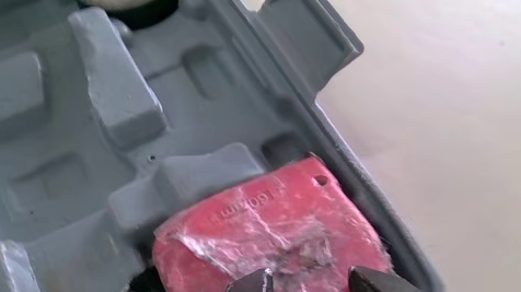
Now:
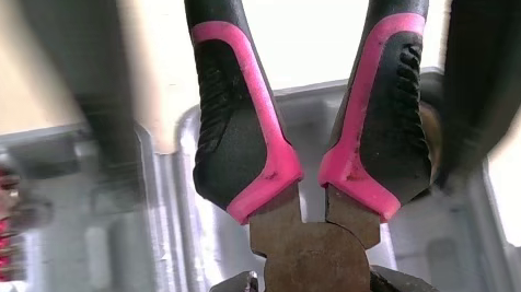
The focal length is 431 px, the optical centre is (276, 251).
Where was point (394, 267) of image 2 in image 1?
[140, 73]
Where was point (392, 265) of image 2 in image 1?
[137, 72]
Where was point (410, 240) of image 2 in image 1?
[162, 57]
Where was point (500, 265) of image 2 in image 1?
[248, 34]
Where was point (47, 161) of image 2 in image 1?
out of view
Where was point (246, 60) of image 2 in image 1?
out of view
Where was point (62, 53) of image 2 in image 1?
out of view
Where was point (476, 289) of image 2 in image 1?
[241, 75]
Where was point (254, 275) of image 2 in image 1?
on the gripper
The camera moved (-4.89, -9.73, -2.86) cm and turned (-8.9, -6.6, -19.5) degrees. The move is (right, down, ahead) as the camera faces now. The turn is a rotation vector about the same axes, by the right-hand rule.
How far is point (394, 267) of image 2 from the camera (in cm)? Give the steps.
In image 1: (140, 73)
Lens distortion: small
With the camera's turn undone = (140, 73) rotated by (8.9, 6.6, 19.5) degrees = (265, -36)
Shift in y = -36 − 267 = -303 px
Pixels from centre = -36 − 251 = -287 px
Depth = (focal length × move down − pixels from centre × move ahead) ÷ shift = (431 × (-9.73) − (-287) × (-2.86)) ÷ (-303) = (-4193.63 − 820.82) ÷ (-303) = -5014.45 ÷ (-303) = 16.5 cm
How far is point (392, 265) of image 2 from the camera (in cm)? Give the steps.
In image 1: (137, 72)
Lens distortion: small
With the camera's turn undone = (137, 72) rotated by (8.9, 6.6, 19.5) degrees = (262, -38)
Shift in y = -38 − 265 = -303 px
Pixels from centre = -38 − 251 = -289 px
Depth = (focal length × move down − pixels from centre × move ahead) ÷ shift = (431 × (-9.73) − (-289) × (-2.86)) ÷ (-303) = (-4193.63 − 826.54) ÷ (-303) = -5020.17 ÷ (-303) = 16.6 cm
